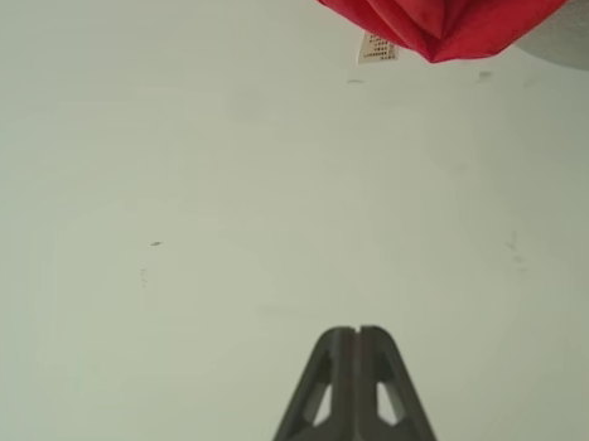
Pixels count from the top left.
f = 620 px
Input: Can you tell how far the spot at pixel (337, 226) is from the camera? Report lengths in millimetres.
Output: about 665mm
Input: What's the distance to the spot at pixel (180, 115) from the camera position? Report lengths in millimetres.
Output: about 638mm
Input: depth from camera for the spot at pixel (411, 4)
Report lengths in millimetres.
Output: about 276mm
